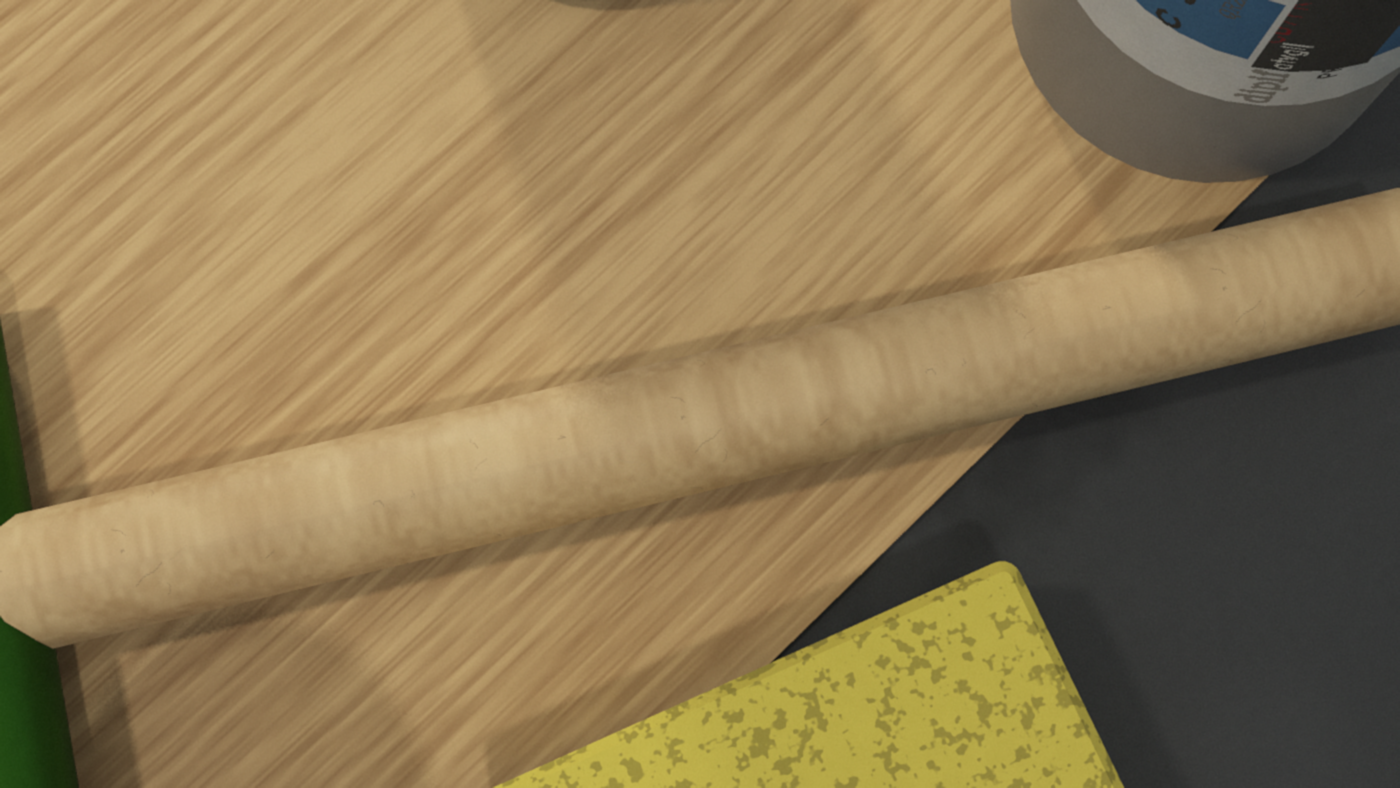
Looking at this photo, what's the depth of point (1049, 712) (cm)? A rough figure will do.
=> ~32 cm
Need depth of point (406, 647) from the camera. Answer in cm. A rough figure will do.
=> ~35 cm
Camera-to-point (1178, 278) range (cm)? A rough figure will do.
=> ~34 cm
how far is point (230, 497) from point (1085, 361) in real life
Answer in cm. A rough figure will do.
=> ~15 cm
